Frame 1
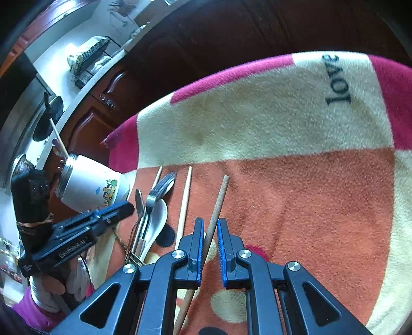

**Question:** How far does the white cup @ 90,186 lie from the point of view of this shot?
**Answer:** 20.2 cm

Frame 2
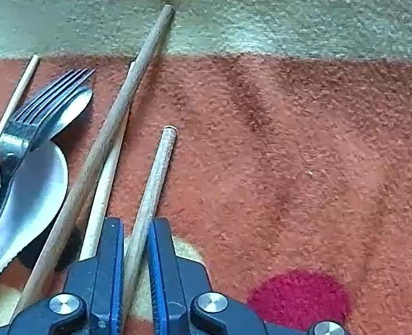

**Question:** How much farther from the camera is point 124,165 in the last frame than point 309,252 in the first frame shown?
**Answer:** 5.7 cm

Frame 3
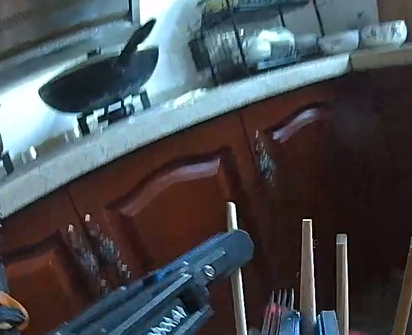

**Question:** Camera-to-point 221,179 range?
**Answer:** 78.6 cm

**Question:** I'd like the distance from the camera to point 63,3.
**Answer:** 100.5 cm

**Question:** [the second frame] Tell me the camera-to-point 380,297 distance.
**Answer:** 10.3 cm

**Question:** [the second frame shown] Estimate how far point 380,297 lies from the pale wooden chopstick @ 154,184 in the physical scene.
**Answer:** 8.8 cm

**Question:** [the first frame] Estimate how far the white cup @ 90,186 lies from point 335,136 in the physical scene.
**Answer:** 30.9 cm

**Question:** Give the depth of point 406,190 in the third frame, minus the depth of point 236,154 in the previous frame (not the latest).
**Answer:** 78.4 cm

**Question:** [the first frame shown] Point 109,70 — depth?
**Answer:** 62.9 cm

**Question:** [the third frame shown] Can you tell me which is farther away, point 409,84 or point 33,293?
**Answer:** point 409,84

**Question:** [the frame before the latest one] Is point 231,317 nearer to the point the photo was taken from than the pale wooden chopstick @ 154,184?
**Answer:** yes

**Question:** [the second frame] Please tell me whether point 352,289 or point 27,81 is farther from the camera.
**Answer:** point 27,81

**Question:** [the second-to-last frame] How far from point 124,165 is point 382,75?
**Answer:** 10.5 cm

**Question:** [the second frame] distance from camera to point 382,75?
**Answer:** 12.4 cm

